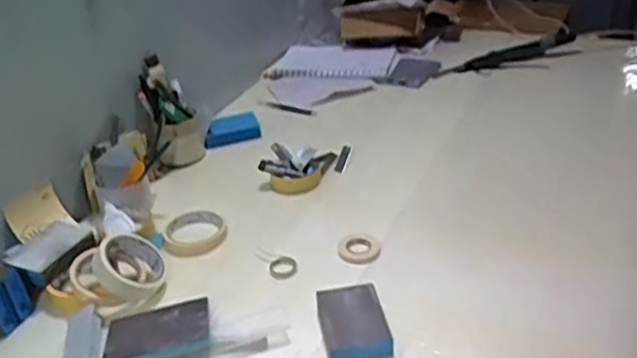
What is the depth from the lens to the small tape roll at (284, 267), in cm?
87.0
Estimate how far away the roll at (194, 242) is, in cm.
95.9
